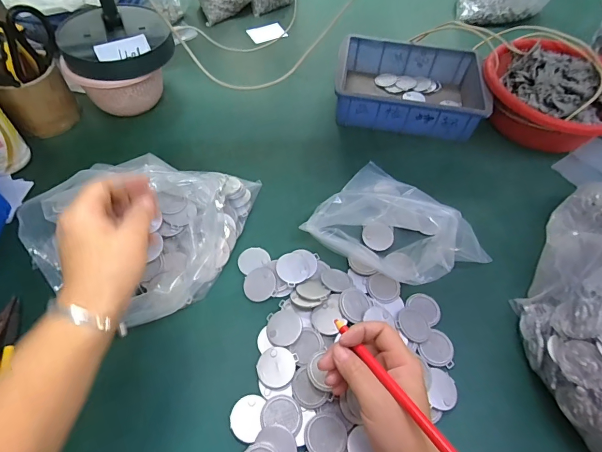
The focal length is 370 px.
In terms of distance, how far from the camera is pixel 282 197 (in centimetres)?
52.8

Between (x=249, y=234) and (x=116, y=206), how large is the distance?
0.196 meters

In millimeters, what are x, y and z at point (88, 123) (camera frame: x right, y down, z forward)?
(-357, -173, 608)

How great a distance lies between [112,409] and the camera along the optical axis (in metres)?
0.382

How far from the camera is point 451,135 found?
1.960 feet

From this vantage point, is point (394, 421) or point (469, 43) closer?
point (394, 421)

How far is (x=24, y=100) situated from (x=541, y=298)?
741 mm

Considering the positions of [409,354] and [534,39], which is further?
[534,39]

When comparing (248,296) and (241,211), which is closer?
(248,296)

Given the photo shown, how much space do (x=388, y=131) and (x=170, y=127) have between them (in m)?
0.365

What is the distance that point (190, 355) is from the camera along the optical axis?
40.8cm

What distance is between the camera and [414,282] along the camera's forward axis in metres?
0.408

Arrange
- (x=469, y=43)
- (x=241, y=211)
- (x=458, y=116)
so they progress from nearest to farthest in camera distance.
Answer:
1. (x=241, y=211)
2. (x=458, y=116)
3. (x=469, y=43)

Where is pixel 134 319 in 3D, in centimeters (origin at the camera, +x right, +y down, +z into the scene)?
(-17.8, 9.9, 39.2)

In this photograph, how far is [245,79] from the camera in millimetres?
725

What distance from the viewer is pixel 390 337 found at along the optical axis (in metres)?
0.319

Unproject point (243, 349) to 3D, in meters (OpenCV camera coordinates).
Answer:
(-0.064, 0.137, 0.410)

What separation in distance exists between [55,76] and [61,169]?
0.453ft

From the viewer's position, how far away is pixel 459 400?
0.389 meters

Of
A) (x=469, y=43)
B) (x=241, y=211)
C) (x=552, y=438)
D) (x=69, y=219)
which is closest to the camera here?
(x=69, y=219)

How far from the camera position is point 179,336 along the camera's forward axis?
0.419 metres

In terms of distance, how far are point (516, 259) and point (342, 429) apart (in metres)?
0.313

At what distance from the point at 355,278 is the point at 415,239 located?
0.325 ft
